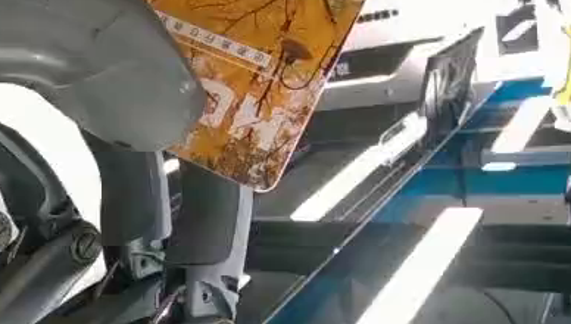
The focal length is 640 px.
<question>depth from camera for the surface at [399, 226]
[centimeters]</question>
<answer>around 393.4 cm</answer>
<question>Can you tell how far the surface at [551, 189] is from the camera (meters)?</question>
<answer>around 3.970 m</answer>
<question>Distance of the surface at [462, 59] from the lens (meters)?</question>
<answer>around 5.271 m</answer>
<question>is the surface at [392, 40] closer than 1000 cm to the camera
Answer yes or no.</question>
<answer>yes</answer>
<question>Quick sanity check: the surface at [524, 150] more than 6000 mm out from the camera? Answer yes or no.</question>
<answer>no</answer>
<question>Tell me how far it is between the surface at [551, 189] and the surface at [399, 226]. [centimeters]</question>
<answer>around 88.0 cm</answer>
